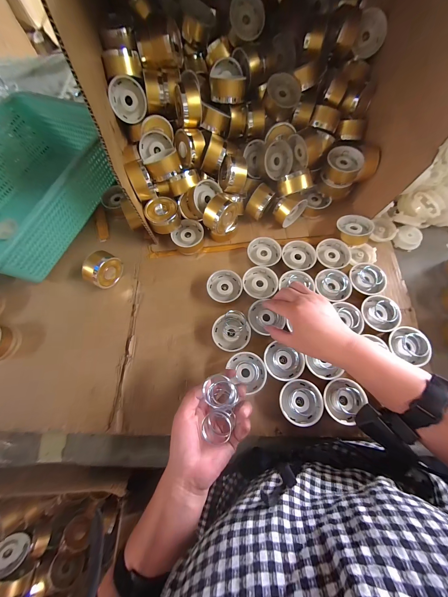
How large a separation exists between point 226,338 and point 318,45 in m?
0.558

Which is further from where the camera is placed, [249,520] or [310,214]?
[310,214]

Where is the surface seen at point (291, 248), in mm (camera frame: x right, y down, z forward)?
(139, -101, 454)

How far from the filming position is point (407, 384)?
26.0 cm

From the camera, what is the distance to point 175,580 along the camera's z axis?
18.4 centimetres

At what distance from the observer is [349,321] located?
395 millimetres

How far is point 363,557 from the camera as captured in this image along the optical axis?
153 mm

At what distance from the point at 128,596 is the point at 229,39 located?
85.7 cm

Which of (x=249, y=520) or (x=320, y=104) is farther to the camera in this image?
(x=320, y=104)

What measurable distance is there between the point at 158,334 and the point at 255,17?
0.619 m

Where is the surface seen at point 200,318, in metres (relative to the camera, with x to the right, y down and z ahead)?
(-0.046, 0.039, 0.426)

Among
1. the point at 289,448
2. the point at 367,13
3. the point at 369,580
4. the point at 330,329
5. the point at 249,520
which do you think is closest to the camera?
the point at 369,580

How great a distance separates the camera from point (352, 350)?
28.2 centimetres

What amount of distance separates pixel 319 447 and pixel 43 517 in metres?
0.642

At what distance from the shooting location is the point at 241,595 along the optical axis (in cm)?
15.4

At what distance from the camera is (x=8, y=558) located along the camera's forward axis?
0.440m

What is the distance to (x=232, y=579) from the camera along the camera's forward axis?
0.537 feet

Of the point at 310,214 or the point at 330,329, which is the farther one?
the point at 310,214

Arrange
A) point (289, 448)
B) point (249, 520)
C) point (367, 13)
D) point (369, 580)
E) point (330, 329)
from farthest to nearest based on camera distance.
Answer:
point (367, 13), point (289, 448), point (330, 329), point (249, 520), point (369, 580)

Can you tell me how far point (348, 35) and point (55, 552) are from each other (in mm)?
1197

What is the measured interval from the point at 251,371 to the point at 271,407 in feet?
0.225

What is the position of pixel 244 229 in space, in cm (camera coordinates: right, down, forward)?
(4.3, -15.0, 48.1)

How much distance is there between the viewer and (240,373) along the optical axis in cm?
36.6
